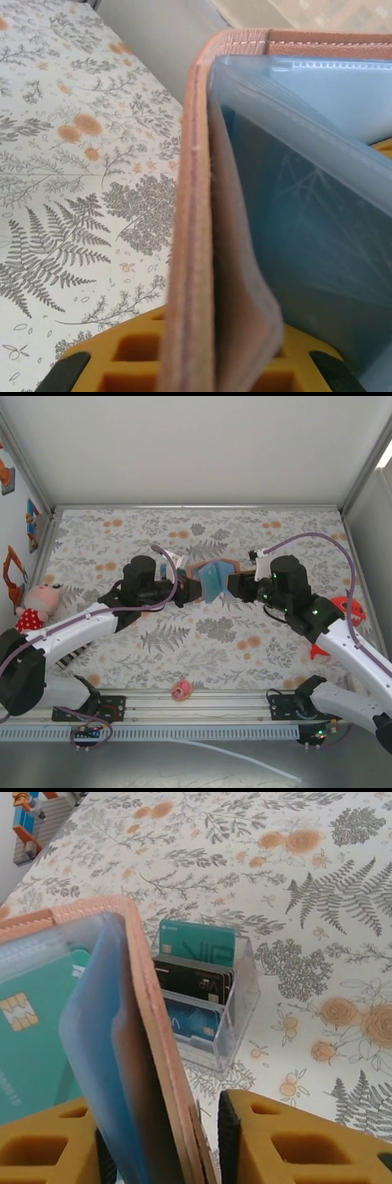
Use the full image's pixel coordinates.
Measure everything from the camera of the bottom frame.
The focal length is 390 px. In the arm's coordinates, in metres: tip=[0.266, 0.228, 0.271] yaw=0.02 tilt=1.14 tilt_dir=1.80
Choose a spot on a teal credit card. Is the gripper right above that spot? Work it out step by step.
Teal credit card: pixel (6, 1039)
Where the gripper would land: (169, 1111)
Offset right in the picture ≈ -0.044 m
Offset up in the picture ≈ 0.022 m
Picture right, in the arm's axes = (cos(yaw), sin(yaw)) = (cos(0.02), sin(0.02)) = (1.000, 0.020)
Picture up, in the arm's axes = (-sin(yaw), cos(yaw)) = (-0.020, 1.000)
Move = offset right × picture right + offset up × picture up = -0.044 × (1.000, 0.020) + 0.022 × (-0.020, 1.000) = (-0.044, 0.021) m
Target = tip + move = (0.266, 0.228) + (-0.044, 0.021) = (0.222, 0.249) m
Distance to move = √((-0.044)² + 0.021²) = 0.049 m
Lined up (within 0.02 m)? 0.049 ≥ 0.02, so no
